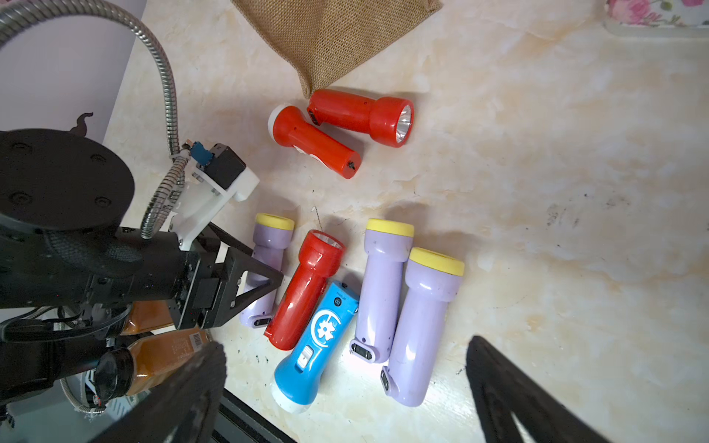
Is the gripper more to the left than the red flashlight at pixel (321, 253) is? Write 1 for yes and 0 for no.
0
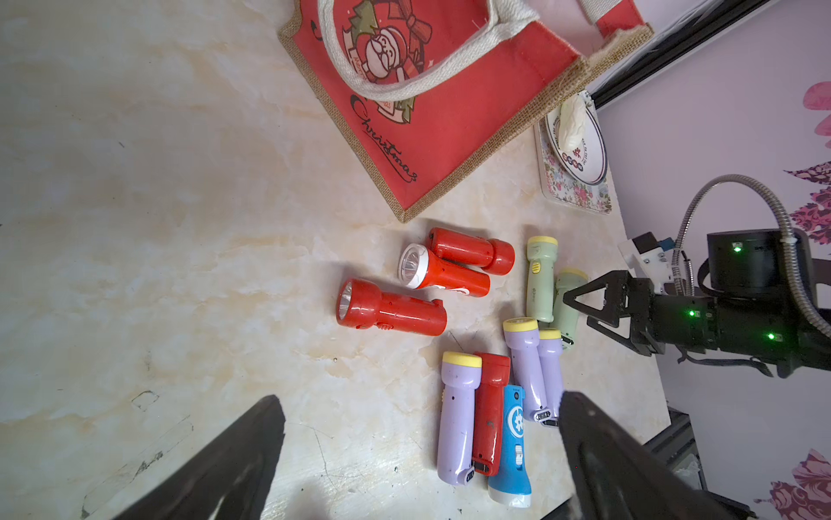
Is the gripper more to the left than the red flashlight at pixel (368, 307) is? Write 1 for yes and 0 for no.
0
